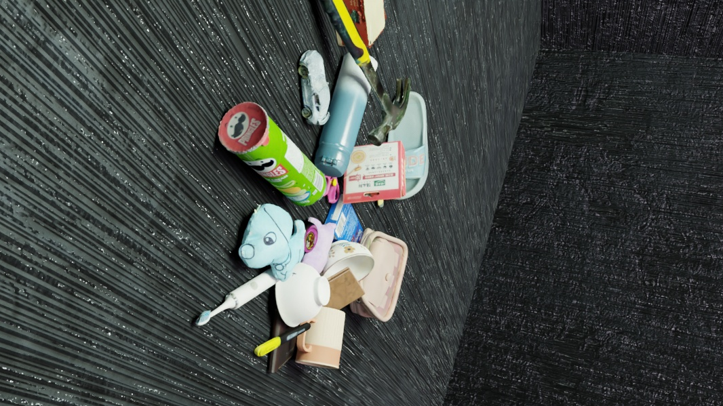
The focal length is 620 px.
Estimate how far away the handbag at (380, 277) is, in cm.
136.7
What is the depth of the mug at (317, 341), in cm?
116.1
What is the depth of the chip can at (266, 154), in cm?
90.8
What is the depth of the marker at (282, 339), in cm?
107.0
